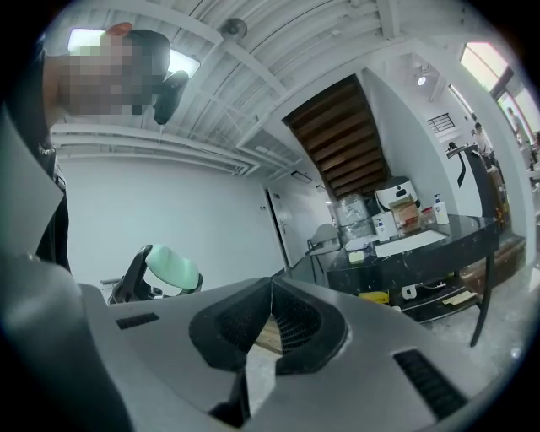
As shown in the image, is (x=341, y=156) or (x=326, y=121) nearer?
(x=326, y=121)

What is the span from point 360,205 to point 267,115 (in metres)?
1.851

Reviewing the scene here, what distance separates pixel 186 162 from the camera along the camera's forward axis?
1829 mm

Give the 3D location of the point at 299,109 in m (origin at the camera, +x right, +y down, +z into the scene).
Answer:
(0.453, -1.602, 1.570)

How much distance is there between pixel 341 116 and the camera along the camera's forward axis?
1529 mm

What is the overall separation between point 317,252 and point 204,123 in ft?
8.092

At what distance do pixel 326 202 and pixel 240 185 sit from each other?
555.5cm

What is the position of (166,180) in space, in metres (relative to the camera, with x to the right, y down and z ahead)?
(-1.497, -0.516, 1.525)

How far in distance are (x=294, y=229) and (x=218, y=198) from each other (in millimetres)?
2116

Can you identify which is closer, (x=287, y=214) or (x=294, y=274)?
(x=294, y=274)

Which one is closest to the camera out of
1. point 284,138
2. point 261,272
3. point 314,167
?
point 284,138

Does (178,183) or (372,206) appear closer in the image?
(178,183)

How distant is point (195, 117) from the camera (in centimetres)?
134.6

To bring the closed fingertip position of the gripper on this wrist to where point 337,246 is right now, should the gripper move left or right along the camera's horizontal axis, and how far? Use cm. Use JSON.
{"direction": "right", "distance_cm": 94.7}

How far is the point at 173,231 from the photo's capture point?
1418 mm

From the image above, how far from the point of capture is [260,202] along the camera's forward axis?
284.1cm

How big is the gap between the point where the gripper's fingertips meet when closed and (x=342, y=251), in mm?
1032

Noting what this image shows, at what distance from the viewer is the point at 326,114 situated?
1567 millimetres

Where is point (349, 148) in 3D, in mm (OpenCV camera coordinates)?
(1468, -1229, 1971)

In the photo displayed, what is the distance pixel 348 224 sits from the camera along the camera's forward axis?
1.810 meters

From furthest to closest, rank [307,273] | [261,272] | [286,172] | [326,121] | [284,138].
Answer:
[286,172]
[307,273]
[261,272]
[284,138]
[326,121]

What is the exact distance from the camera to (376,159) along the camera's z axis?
188.8 centimetres

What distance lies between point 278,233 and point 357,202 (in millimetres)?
1788

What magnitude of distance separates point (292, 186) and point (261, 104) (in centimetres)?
297.9

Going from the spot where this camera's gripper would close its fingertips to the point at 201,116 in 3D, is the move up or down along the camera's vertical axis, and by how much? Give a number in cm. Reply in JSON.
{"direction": "up", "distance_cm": 141.6}

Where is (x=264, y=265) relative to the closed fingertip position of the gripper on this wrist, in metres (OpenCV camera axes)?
(-0.094, 0.893, 2.231)

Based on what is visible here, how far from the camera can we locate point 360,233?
1.681m
